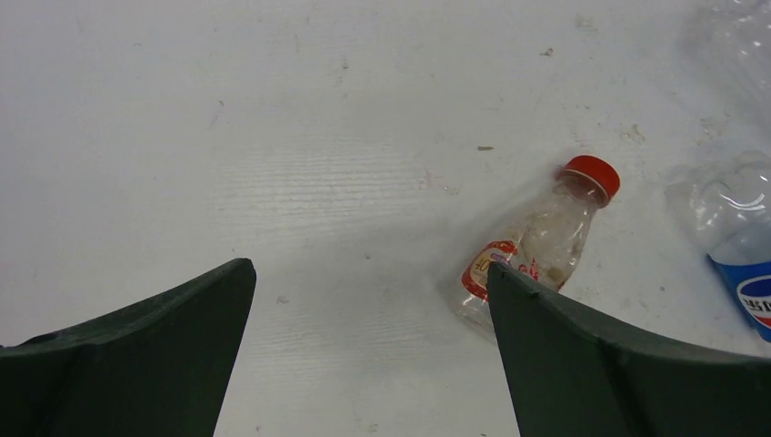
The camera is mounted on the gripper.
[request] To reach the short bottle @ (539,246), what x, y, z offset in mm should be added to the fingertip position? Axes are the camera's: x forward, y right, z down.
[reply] (112, 109, -2)
